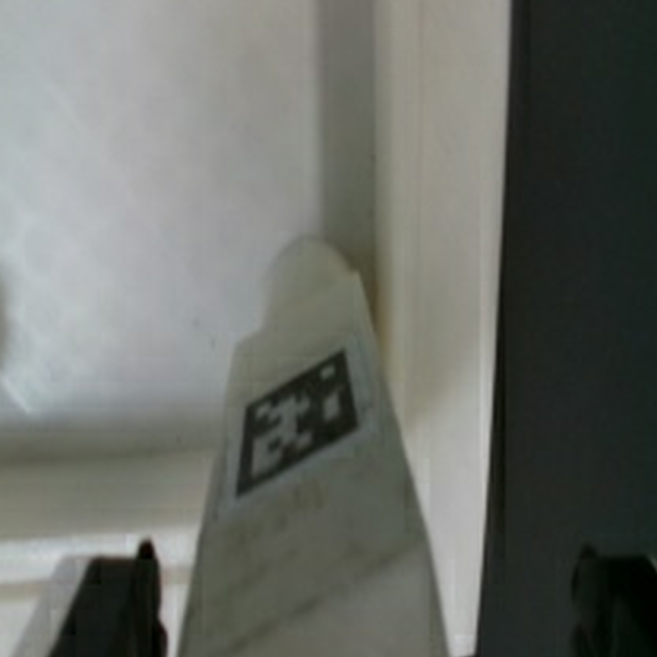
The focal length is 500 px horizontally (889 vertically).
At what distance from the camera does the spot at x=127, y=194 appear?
5.4 inches.

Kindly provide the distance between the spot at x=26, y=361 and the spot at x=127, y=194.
1.6 inches.

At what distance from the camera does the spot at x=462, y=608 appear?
5.4 inches.

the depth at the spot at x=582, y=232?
6.0 inches.

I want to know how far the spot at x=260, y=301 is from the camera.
5.7 inches.

